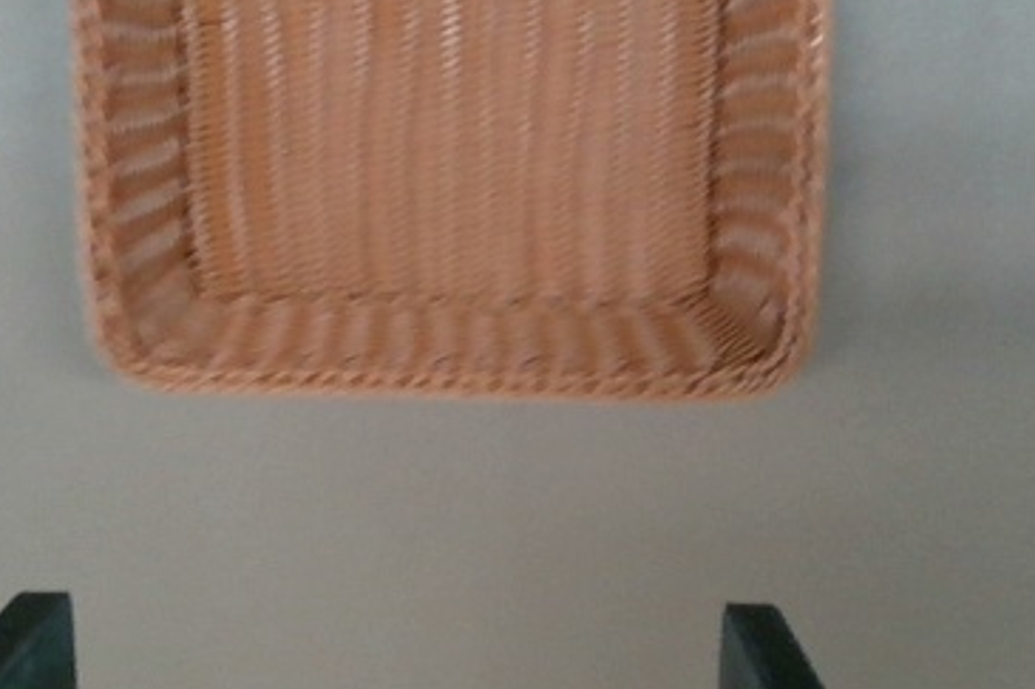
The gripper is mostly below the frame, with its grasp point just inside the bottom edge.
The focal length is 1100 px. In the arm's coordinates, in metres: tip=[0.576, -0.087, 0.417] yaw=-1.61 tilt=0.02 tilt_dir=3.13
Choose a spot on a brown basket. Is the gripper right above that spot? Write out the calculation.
Brown basket: at (455, 129)
Going straight down, the gripper lands at: (449, 276)
Gap right in the image ~ 0.005 m
Gap up in the image ~ 0.077 m
Image right, in the arm's axes = (cos(yaw), sin(yaw)) = (cos(-1.61), sin(-1.61)) = (-0.039, -0.999)
Image up, in the arm's axes = (-sin(yaw), cos(yaw)) = (0.999, -0.039)
Move = gap right * image right + gap up * image up = 0.005 * (-0.039, -0.999) + 0.077 * (0.999, -0.039) = (0.077, -0.008) m
Target = tip + move = (0.576, -0.087) + (0.077, -0.008) = (0.653, -0.095) m
Distance to move = sqrt(0.077**2 + (-0.008)**2) = 0.077 m
Lined up (within 0.02 m)? 0.077 >= 0.02, so no
